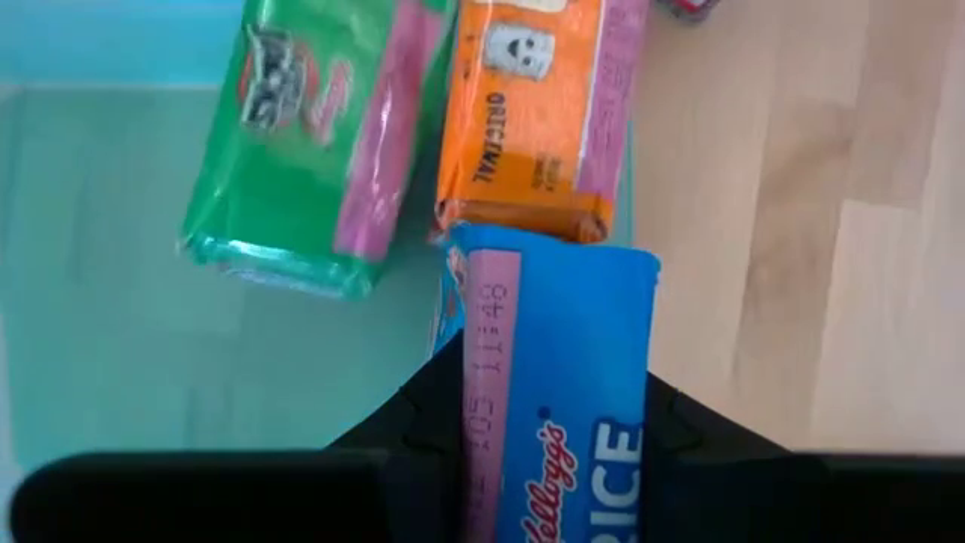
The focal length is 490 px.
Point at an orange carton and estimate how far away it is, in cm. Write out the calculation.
Pixel: (526, 104)
Edges: (447, 104), (625, 126)
Size in pixels = sqrt((625 - 447)**2 + (126 - 104)**2) = 179 px
Real size ~ 3.6 cm
Distance from the camera = focal length * real size / size in pixels = 490 * 3.6 / 179 = 9.9 cm
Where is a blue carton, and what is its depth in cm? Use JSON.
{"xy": [558, 376], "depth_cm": 6.8}
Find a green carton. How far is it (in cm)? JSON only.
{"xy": [308, 136], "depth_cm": 9.3}
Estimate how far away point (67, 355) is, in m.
0.200
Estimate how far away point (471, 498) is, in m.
0.068
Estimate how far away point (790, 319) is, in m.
0.247
